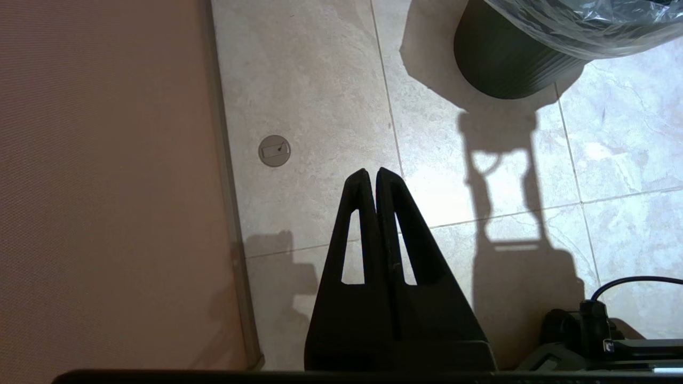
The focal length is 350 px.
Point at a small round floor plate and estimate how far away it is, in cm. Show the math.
Position in the image: (275, 150)
Edge pixels: (258, 151), (291, 151)
Span in pixels = 291 - 258 = 33 px
True span ≈ 5.9 cm
Depth = focal length * true span / span in pixels = 350 * 5.9 / 33 = 62.6 cm
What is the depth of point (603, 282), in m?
0.599
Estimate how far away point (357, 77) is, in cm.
63.7
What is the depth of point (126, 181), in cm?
34.2
